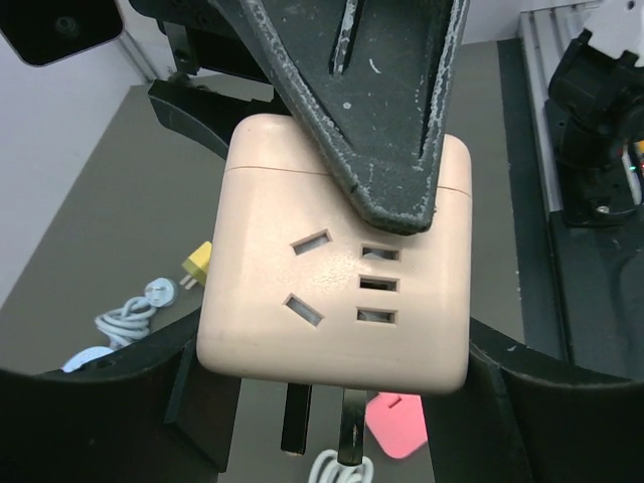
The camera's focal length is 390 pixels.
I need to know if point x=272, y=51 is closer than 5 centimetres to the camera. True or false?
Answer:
False.
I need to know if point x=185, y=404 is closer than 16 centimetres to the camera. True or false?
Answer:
True.
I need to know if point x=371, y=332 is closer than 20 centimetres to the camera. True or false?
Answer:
True.
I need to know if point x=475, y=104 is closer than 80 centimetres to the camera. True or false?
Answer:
True.
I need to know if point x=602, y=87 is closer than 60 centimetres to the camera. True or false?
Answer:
True.
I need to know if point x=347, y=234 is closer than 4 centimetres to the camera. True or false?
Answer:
False.
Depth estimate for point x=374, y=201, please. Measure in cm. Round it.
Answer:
Roughly 7 centimetres.
